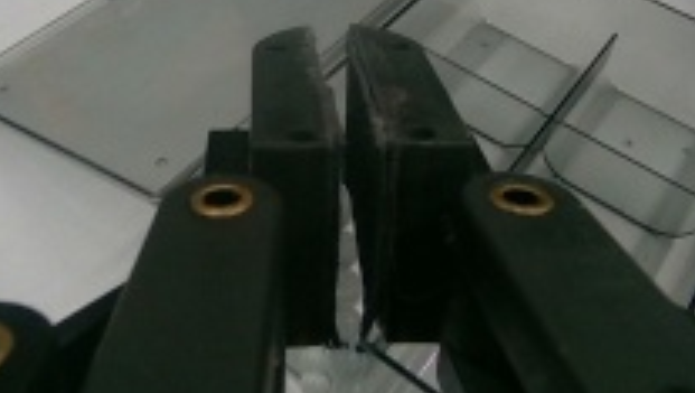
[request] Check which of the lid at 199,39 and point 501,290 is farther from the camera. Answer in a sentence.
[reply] It would be the lid at 199,39.
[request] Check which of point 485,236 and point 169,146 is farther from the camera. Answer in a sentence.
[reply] It would be point 169,146.
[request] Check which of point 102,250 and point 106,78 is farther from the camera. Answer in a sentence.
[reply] It would be point 106,78.
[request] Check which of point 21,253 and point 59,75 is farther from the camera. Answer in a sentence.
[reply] It would be point 59,75.
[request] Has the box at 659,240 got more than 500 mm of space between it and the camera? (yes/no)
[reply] no
